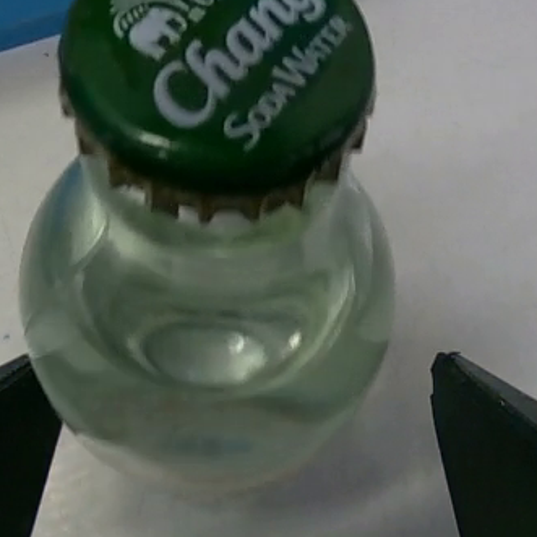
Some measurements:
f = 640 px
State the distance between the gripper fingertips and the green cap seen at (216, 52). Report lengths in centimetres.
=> Distance is 10.5 centimeters.
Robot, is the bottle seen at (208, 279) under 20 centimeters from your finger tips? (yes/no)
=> Yes
